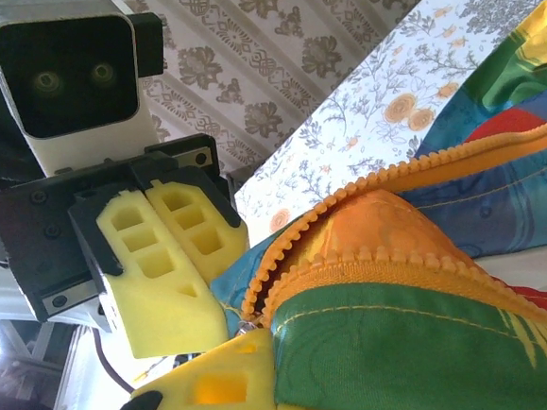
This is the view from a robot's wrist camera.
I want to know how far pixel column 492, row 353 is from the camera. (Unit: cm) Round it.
It's about 6 centimetres away.
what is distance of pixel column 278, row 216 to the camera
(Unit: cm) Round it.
That's 50 centimetres.
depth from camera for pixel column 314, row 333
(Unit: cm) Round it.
I'd say 6 centimetres.
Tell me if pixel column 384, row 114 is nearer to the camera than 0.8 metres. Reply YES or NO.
YES
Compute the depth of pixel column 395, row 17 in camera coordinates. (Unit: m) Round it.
0.58 metres.
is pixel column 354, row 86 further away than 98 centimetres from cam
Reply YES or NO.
NO
